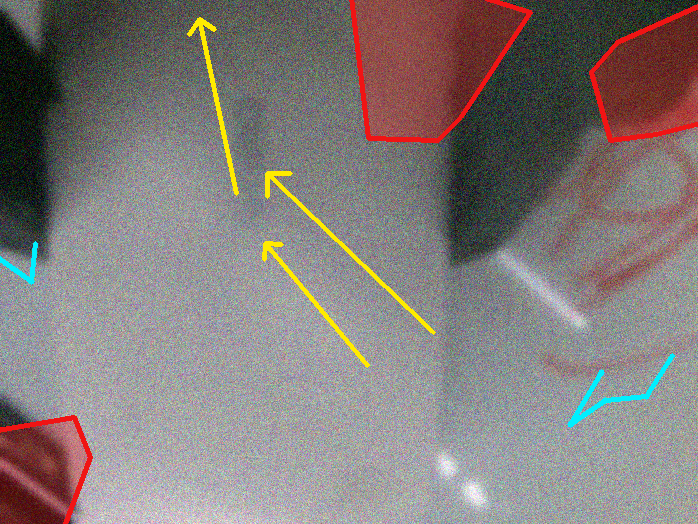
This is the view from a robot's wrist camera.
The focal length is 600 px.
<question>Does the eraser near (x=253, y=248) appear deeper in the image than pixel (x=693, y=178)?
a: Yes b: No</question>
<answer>b</answer>
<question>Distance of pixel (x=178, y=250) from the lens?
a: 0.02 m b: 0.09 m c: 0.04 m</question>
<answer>b</answer>
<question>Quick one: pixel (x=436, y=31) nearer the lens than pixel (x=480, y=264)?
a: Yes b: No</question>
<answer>a</answer>
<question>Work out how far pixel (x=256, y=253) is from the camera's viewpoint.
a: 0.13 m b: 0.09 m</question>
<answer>b</answer>
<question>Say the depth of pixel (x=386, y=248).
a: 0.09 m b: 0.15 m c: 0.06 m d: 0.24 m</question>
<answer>a</answer>
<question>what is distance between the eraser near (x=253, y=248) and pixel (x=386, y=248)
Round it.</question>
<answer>0.02 m.</answer>
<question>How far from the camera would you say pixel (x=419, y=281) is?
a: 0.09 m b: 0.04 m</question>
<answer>a</answer>
